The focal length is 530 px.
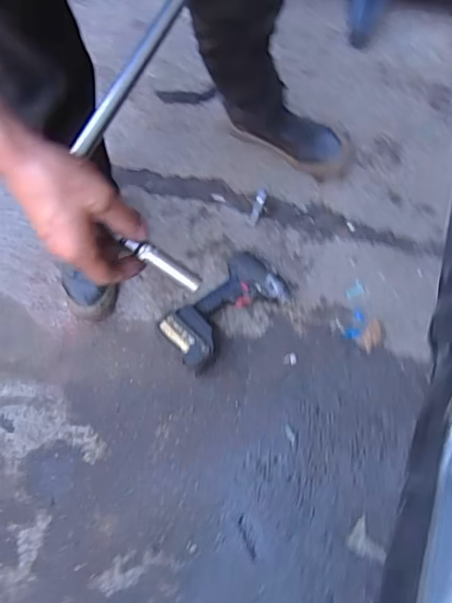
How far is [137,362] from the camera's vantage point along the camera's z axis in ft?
3.364

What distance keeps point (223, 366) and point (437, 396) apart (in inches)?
24.85

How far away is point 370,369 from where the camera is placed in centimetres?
101.4

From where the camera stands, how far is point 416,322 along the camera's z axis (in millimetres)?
1033

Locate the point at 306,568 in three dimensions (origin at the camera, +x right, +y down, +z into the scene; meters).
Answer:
(0.144, 0.478, 0.890)

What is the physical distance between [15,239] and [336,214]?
2.220ft

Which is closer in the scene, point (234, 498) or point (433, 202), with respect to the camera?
point (234, 498)

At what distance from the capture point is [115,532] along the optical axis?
918 mm

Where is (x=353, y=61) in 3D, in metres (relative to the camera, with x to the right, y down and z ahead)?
(0.284, -0.524, 1.224)

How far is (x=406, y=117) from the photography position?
119.0cm

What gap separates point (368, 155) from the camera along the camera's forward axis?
1.151 metres

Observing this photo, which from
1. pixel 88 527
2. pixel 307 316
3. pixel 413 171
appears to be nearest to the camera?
pixel 88 527

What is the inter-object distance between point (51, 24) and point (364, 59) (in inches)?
32.26

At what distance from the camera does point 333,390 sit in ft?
3.289

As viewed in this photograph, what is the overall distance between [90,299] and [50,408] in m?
0.223

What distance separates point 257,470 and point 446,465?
656mm

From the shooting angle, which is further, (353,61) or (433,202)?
(353,61)

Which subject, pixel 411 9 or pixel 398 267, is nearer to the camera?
pixel 398 267

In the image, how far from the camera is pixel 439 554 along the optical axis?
0.318 metres

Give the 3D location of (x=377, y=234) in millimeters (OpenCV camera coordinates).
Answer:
(312, -131, 1097)

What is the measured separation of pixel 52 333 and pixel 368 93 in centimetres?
85.8

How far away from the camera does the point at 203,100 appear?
1183 millimetres

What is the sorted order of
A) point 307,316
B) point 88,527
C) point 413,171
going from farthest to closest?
point 413,171, point 307,316, point 88,527
